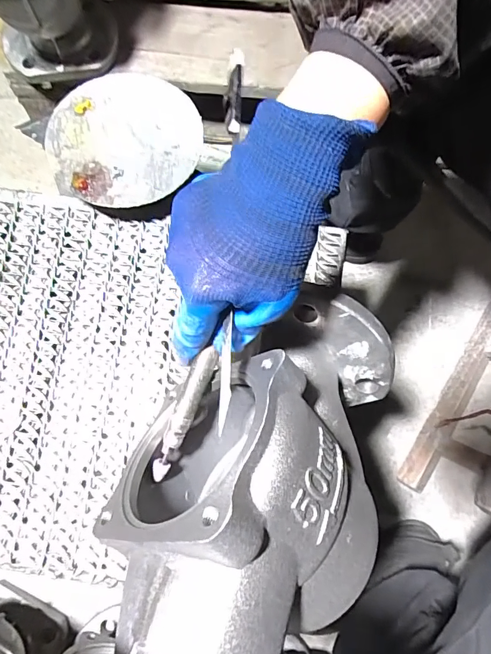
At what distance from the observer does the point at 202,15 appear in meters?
0.62

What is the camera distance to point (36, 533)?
0.40 meters

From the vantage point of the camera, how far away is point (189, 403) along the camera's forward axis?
290 millimetres

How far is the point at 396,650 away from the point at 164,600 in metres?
0.25

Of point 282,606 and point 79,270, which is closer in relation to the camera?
point 282,606

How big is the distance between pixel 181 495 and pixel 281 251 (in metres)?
0.20

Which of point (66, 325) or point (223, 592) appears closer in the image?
point (223, 592)

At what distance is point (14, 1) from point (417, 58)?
1.563 feet

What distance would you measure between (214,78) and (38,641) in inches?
31.45

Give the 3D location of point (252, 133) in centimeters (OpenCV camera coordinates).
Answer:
(0.3, -9.9, 21.5)

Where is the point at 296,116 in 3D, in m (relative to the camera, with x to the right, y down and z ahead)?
(0.024, -0.100, 0.198)

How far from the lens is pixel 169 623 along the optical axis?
0.20 meters

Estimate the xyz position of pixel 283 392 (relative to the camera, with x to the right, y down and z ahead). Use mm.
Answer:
(22, 38, 246)

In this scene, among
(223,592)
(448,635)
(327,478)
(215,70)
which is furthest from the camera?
(215,70)

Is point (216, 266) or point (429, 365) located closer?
point (216, 266)

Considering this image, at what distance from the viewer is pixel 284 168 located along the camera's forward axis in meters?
0.21

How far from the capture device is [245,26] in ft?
2.05

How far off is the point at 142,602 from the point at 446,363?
0.58 m

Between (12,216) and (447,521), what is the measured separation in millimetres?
694

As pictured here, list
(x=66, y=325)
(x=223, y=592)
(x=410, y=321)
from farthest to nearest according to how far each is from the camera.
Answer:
(x=410, y=321) > (x=66, y=325) > (x=223, y=592)

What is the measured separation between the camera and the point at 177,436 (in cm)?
29.2

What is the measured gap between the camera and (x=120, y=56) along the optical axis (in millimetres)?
600

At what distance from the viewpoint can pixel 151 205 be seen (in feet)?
1.46
